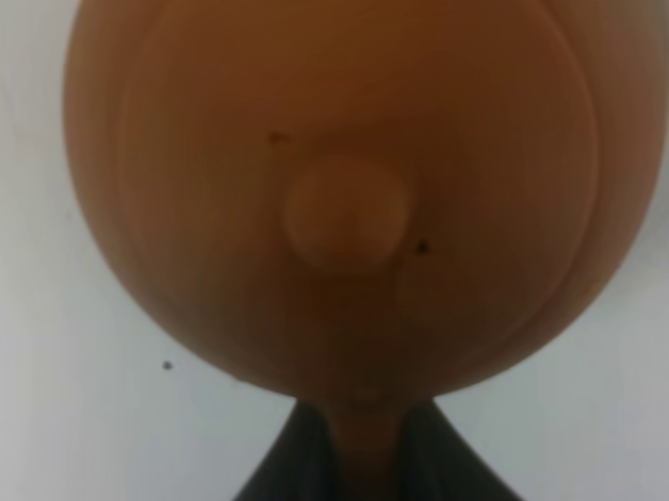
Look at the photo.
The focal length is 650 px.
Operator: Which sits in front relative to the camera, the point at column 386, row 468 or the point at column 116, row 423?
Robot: point at column 386, row 468
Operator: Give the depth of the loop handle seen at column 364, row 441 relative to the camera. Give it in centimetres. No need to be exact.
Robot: 10
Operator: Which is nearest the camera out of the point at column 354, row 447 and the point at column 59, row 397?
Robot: point at column 354, row 447
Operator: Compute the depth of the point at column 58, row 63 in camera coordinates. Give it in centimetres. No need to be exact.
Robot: 15
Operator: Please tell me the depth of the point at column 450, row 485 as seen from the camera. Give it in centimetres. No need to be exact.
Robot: 8
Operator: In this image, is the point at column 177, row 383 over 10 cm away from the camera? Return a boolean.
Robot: True
